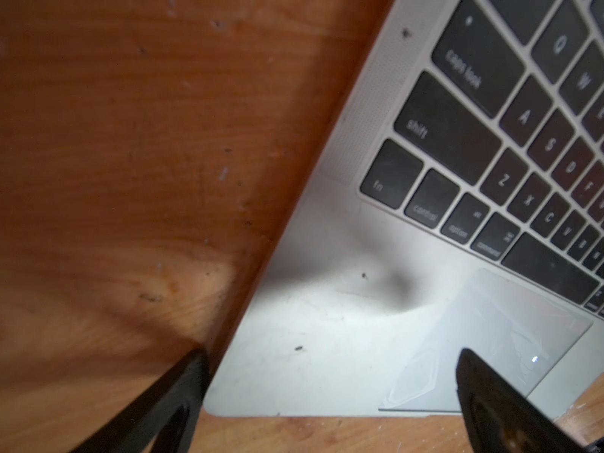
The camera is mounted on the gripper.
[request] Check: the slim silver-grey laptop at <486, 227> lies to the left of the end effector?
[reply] No.
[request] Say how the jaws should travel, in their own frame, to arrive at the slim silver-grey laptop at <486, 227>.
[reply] 62 mm right, 40 mm up, 25 mm forward.
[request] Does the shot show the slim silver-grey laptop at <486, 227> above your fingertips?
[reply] Yes.
